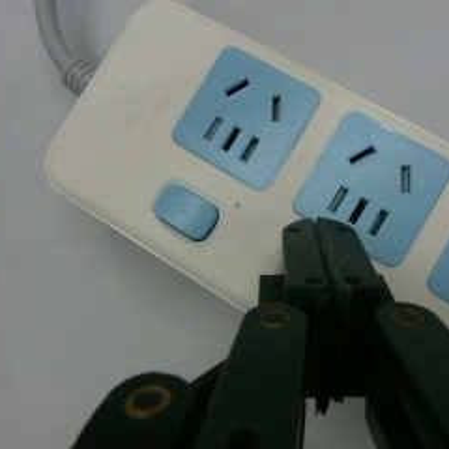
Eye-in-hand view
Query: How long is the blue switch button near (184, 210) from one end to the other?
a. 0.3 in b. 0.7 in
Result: b
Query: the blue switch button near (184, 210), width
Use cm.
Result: 1.1 cm
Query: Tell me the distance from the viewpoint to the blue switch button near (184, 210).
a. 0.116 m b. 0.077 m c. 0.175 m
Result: a
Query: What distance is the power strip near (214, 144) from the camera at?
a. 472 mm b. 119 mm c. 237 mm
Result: b
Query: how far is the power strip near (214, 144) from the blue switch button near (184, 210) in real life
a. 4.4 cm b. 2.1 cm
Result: b
